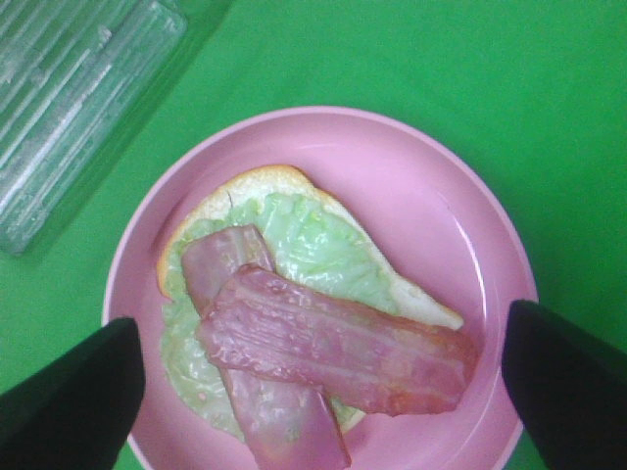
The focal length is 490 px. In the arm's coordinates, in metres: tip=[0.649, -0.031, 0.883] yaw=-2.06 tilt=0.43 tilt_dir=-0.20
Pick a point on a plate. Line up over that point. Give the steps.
Plate: at (432, 215)
Spot straight below the gripper: (338, 294)
Gap right in the picture ≈ 0.047 m
Gap up in the picture ≈ 0.039 m
Picture right, in the arm's axes = (cos(yaw), sin(yaw)) = (cos(-2.06), sin(-2.06)) = (-0.470, -0.883)
Picture up, in the arm's axes = (-sin(yaw), cos(yaw)) = (0.883, -0.470)
Move = gap right * picture right + gap up * picture up = 0.047 * (-0.470, -0.883) + 0.039 * (0.883, -0.470) = (0.012, -0.060) m
New position = tip + move = (0.649, -0.031) + (0.012, -0.060) = (0.661, -0.091) m
Distance to move = sqrt(0.012^2 + (-0.060)^2) = 0.061 m
Lined up before moving (within 0.02 m)? 0.061 >= 0.02, so no
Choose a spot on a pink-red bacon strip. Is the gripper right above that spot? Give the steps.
Pink-red bacon strip: at (268, 327)
Spot straight below the gripper: (338, 294)
Gap right in the picture ≈ -0.032 m
Gap up in the picture ≈ -0.016 m
Picture right, in the arm's axes = (cos(yaw), sin(yaw)) = (cos(-2.06), sin(-2.06)) = (-0.470, -0.883)
Picture up, in the arm's axes = (-sin(yaw), cos(yaw)) = (0.883, -0.470)
Move = gap right * picture right + gap up * picture up = -0.032 * (-0.470, -0.883) + (-0.016) * (0.883, -0.470) = (0.001, 0.036) m
New position = tip + move = (0.649, -0.031) + (0.001, 0.036) = (0.650, 0.005) m
Distance to move = sqrt(0.001^2 + 0.036^2) = 0.036 m
Lined up (within 0.02 m)? 0.036 >= 0.02, so no
